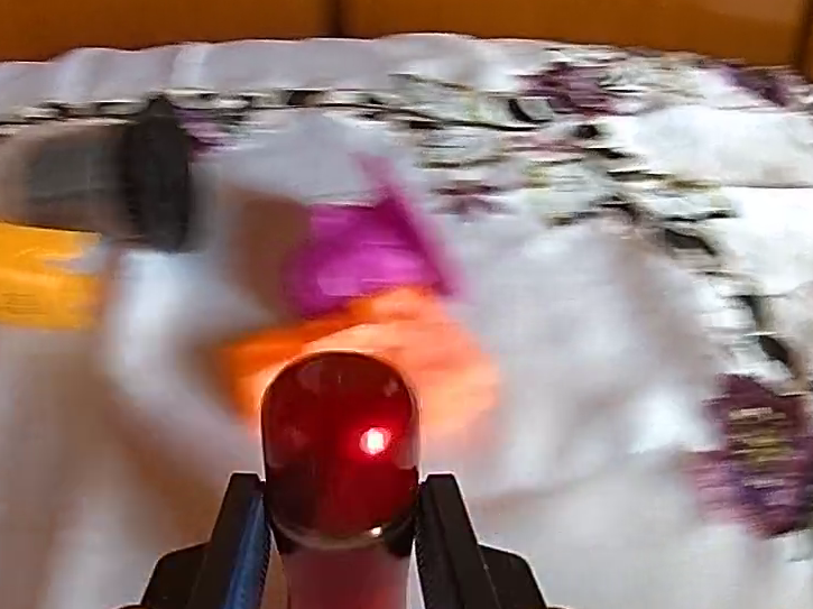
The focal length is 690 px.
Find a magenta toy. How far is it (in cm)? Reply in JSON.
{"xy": [352, 254], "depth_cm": 20.3}
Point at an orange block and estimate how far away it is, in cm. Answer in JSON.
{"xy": [402, 324], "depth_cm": 19.4}
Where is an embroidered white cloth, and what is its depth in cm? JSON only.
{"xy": [676, 243], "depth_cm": 25.0}
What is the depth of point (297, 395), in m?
0.110
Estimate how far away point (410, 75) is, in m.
0.355
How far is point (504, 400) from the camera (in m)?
0.198
